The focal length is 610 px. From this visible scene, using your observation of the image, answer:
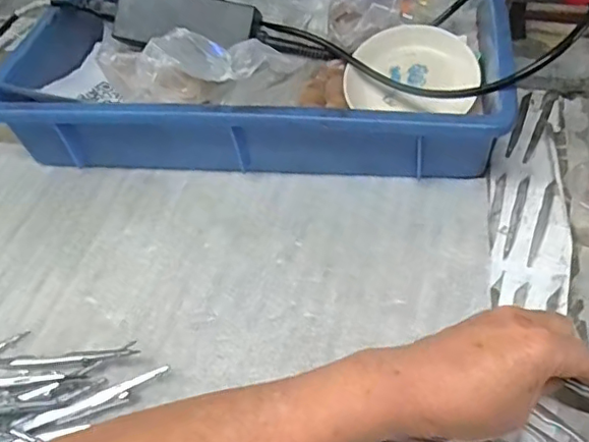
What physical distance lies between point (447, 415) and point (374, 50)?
362mm

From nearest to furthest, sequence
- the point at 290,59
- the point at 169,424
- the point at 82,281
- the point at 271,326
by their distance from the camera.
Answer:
the point at 169,424, the point at 271,326, the point at 82,281, the point at 290,59

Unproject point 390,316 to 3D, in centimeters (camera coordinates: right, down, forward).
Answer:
(6.7, 6.6, 42.0)

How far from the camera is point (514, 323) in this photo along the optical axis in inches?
11.78

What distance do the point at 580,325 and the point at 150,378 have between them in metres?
0.288

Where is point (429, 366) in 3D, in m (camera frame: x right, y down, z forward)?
(0.065, 0.070, 0.289)

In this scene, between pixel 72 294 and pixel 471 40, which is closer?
pixel 72 294

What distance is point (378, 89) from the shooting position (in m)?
0.539

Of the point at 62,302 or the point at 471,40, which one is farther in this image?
the point at 471,40

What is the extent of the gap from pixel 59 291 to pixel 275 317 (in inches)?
6.54

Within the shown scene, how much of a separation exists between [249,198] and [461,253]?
0.177 metres

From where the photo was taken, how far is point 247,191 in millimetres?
512

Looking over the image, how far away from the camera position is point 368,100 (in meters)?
0.540

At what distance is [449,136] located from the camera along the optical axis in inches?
17.55

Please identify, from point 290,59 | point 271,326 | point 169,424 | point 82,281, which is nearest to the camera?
point 169,424

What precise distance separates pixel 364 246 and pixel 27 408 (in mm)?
249

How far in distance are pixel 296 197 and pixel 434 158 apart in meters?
0.117

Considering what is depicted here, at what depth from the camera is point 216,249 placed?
0.472 m

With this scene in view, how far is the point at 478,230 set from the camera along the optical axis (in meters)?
0.455

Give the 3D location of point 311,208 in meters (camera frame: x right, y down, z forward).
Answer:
(0.014, -0.010, 0.490)

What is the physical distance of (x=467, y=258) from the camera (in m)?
0.439

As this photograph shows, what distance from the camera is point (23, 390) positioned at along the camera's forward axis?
15.90 inches

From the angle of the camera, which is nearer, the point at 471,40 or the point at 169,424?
the point at 169,424
